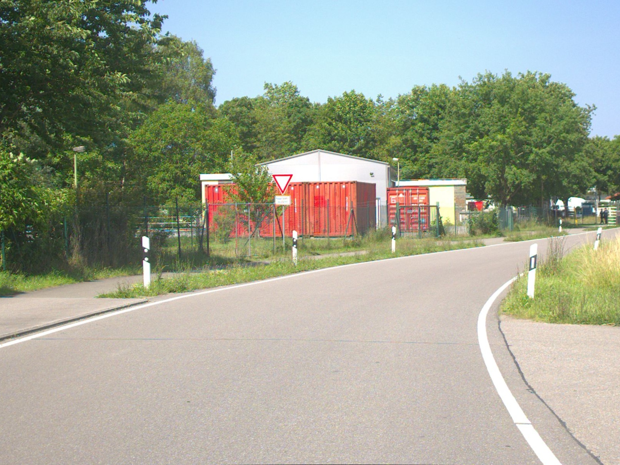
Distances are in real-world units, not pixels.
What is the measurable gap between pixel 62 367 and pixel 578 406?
16.6 ft

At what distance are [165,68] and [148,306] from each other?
42.6ft

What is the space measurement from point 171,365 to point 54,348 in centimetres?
226

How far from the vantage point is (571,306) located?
20.8 m

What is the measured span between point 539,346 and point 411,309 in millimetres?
6364

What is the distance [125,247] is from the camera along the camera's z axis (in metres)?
34.2

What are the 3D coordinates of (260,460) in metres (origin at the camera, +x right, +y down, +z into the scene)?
(-0.30, 1.39, 8.12)

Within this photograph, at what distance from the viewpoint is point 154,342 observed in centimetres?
1550

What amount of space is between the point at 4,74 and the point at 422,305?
13.3 meters

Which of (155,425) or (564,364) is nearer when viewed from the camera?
(155,425)

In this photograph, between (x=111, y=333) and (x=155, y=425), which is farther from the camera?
(x=111, y=333)

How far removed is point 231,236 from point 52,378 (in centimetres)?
3952

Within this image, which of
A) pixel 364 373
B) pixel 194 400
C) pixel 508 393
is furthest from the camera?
pixel 364 373

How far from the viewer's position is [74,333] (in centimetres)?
1657

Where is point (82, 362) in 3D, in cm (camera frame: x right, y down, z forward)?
(-228, 130, 1336)

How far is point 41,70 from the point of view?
32.7 m

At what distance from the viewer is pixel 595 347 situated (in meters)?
15.8

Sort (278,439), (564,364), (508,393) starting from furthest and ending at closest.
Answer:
(564,364) > (508,393) > (278,439)

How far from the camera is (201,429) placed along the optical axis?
9401 mm

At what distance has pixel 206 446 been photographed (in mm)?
8717

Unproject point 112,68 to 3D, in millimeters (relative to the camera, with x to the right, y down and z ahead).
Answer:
(-5018, -4141, 33762)

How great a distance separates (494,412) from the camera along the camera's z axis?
34.3ft
